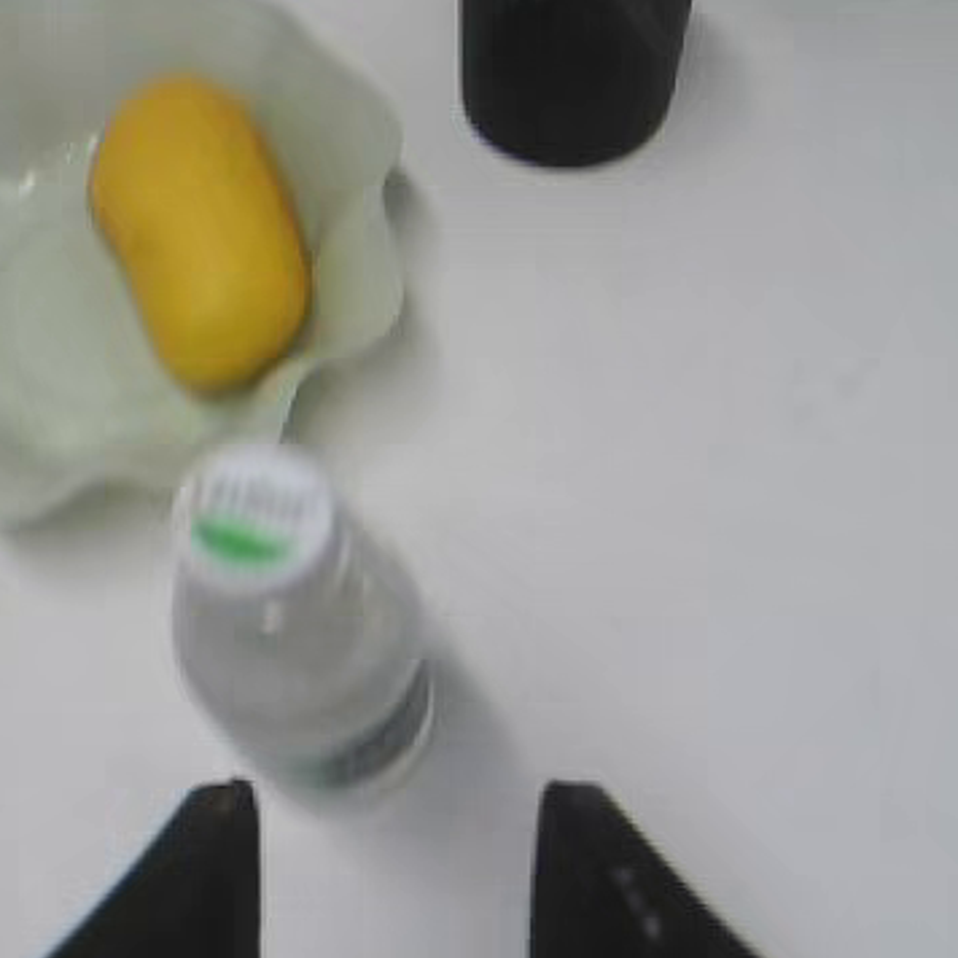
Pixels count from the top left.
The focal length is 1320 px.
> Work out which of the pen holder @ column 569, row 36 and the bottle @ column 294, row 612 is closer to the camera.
The bottle
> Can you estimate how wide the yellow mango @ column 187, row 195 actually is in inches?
About 2.2 inches
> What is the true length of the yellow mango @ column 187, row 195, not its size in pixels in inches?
About 4.0 inches
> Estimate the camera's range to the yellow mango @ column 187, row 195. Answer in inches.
About 16.3 inches
